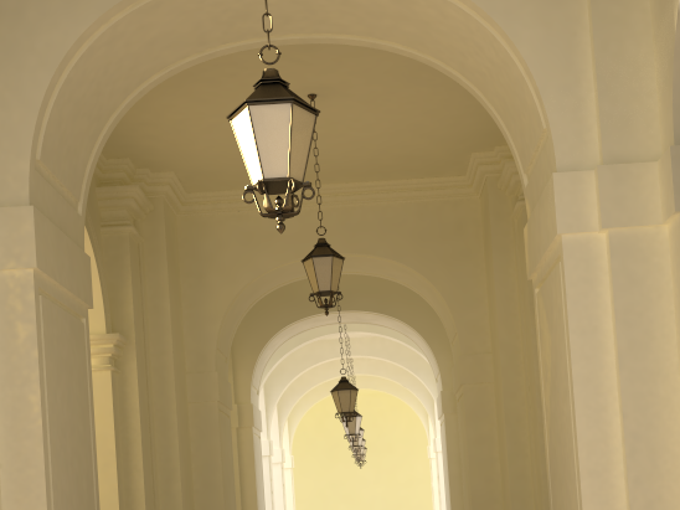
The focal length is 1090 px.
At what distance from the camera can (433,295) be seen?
16725 millimetres

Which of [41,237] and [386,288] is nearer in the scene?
[41,237]

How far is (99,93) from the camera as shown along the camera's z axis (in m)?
8.74

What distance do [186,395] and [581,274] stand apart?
940cm

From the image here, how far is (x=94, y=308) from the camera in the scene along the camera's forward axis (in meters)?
13.9

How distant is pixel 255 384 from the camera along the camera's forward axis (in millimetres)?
20964

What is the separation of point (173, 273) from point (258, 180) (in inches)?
395

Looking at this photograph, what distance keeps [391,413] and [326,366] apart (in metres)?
9.54

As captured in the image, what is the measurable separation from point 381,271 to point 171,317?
3.58m

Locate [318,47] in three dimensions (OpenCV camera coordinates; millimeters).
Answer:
(-209, -2081, 11879)

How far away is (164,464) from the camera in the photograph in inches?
578

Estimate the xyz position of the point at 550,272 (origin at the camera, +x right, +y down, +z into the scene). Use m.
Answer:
(1.58, 0.13, 8.22)

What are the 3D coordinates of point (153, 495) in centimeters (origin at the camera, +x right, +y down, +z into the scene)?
(-251, 319, 1436)

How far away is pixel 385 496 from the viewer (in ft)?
136

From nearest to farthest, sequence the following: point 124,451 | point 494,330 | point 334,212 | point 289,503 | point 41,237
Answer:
point 41,237
point 124,451
point 494,330
point 334,212
point 289,503

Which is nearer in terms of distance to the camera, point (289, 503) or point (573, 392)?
point (573, 392)

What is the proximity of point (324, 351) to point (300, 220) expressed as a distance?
13.6 meters

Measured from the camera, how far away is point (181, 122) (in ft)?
44.9

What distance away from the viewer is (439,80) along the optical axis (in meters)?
12.9

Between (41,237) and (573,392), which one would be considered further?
(41,237)

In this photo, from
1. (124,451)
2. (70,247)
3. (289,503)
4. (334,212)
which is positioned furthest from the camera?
(289,503)

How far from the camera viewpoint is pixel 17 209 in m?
7.67

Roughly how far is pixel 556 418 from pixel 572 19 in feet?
9.20
